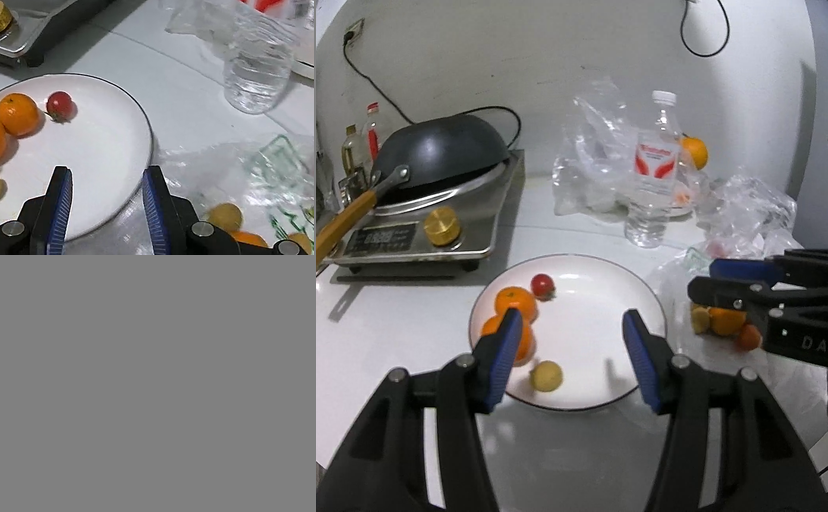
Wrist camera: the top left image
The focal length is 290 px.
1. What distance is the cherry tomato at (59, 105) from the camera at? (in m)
0.253
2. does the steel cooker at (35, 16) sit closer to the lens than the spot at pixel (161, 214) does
no
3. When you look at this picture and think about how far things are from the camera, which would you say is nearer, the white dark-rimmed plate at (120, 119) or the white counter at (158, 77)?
white dark-rimmed plate
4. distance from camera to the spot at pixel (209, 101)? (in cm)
30.3
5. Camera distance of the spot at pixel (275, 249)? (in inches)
3.0
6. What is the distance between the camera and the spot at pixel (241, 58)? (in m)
0.257
